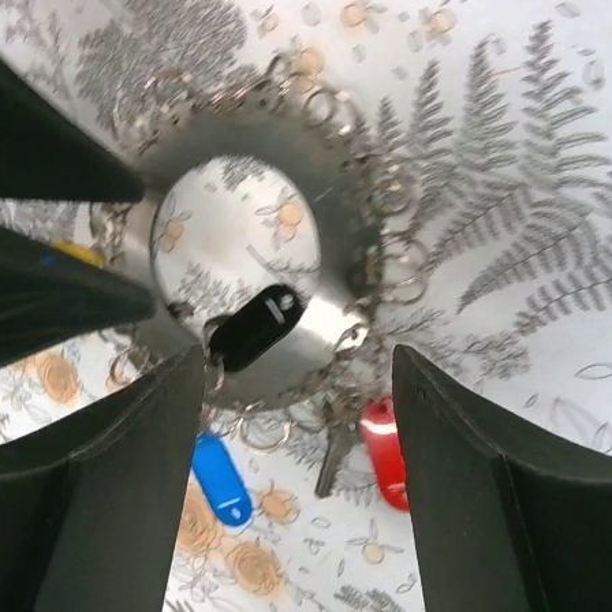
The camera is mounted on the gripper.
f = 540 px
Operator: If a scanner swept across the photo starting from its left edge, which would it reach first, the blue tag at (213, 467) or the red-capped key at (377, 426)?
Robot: the blue tag
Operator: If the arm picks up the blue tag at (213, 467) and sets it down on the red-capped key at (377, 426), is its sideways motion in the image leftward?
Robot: no
